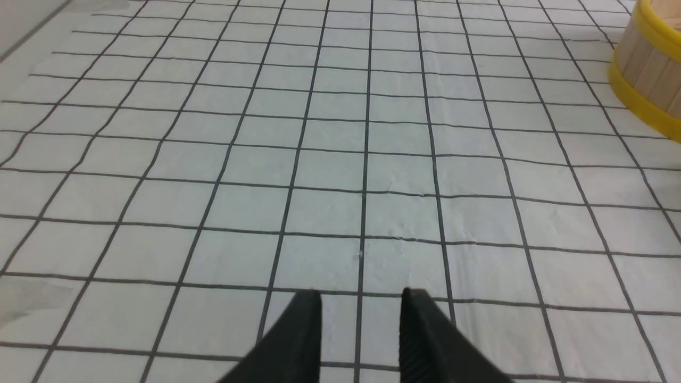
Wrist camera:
Operator: Is the spot at pixel column 28, row 225 or the spot at pixel column 548, row 93 the nearer one?
1. the spot at pixel column 548, row 93
2. the spot at pixel column 28, row 225
Robot: 2.
Operator: How much distance separates the camera from the basket seen at column 649, row 79?
1. 21 inches
2. 14 inches
3. 31 inches
4. 45 inches
Robot: 2.
Operator: How far is the spot at pixel column 548, row 93 away from the basket seen at column 649, row 79?
1. 1 inch
2. 3 inches
Robot: 2.
Operator: From where the camera is, is the spot at pixel column 96, row 240 the more distant one compared to the spot at pixel column 343, row 128?
1. No
2. Yes
Robot: 1.
Operator: Give the depth of the spot at pixel column 524, row 139 relative to the camera.
1. 14 inches
2. 25 inches
3. 8 inches
Robot: 1.
Operator: Can you tell how far the spot at pixel column 74, row 226 is from the camera?
1. 21 inches
2. 11 inches
Robot: 2.
Operator: Checking: how far is the spot at pixel column 581, row 298 from my camera right now?
1. 10 inches
2. 19 inches
Robot: 1.
